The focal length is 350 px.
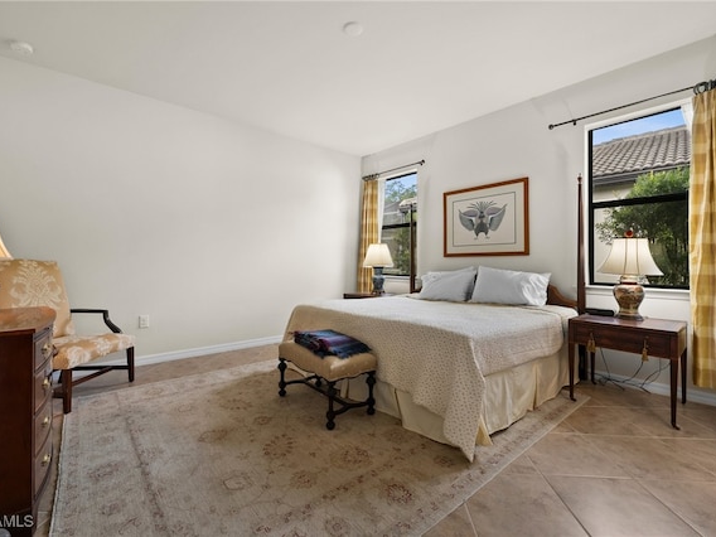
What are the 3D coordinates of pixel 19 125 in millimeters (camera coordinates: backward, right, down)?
(-2844, -2838, -1199)

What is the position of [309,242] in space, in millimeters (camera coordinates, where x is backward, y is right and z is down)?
(-4837, -683, -361)

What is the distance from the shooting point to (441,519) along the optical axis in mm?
1393

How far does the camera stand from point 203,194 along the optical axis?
3854 millimetres

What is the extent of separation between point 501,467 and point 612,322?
1463 mm

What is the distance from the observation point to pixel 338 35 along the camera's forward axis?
256cm

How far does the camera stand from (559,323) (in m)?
2.70

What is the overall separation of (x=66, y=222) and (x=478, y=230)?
162 inches

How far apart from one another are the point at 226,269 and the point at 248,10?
259cm

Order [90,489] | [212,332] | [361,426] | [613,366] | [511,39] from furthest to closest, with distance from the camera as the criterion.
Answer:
[212,332], [613,366], [511,39], [361,426], [90,489]

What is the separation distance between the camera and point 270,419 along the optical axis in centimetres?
225

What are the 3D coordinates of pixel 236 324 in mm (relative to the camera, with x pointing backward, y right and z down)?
(-4124, -1461, 672)

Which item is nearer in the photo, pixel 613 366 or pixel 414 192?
pixel 613 366

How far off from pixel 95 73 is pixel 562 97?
14.1ft

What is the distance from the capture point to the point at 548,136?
344 cm

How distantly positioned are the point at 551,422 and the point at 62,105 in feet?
15.3

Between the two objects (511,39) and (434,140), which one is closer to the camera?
(511,39)

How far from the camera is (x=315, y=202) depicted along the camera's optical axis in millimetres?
4898

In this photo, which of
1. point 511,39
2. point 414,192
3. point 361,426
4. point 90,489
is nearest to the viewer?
point 90,489

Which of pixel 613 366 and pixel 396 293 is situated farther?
pixel 396 293

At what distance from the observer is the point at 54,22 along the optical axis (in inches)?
94.2

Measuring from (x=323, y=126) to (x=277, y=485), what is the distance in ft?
12.5

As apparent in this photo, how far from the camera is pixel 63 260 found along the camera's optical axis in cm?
305
